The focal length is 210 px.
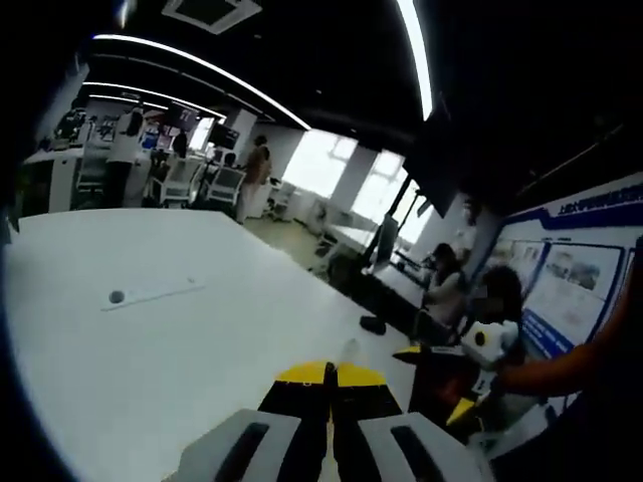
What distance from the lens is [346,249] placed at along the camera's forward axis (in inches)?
88.80

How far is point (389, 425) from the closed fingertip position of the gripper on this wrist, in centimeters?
7.6

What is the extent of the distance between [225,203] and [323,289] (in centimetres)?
271.0

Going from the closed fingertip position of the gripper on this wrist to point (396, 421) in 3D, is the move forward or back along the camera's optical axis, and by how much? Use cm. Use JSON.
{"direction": "back", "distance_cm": 7.2}

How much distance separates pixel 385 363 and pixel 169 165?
2.694 m

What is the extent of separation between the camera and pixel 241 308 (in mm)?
474

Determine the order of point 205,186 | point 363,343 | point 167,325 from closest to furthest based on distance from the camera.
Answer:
1. point 167,325
2. point 363,343
3. point 205,186

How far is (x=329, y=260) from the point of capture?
7.621 ft

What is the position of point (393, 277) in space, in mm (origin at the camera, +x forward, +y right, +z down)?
(949, 279, 69)

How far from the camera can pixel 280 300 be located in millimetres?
588

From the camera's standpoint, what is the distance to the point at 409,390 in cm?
44.7

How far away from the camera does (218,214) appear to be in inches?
39.87

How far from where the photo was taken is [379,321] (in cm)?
67.9

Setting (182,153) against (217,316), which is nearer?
(217,316)

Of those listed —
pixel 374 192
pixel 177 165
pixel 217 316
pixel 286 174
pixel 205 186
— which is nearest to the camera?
pixel 217 316

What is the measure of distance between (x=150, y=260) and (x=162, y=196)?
2035 millimetres

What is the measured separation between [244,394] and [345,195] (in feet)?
15.785

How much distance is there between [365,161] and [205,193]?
3.490m

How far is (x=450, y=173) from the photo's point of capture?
866 millimetres

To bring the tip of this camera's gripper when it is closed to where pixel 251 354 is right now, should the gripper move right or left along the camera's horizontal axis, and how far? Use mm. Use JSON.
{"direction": "left", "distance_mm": 154}

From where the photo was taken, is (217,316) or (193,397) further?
(217,316)

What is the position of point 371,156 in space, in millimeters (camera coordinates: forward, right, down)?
(4442, 899, -2467)

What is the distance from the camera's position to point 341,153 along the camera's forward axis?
468.2 cm

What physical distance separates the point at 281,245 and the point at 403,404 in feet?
10.565

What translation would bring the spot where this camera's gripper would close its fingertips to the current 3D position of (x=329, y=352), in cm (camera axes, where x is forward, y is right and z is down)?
(35.1, -0.5, 16.4)

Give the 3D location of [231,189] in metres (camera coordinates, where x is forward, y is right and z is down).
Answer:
(2.702, -1.457, -1.060)

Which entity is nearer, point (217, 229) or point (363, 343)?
point (363, 343)
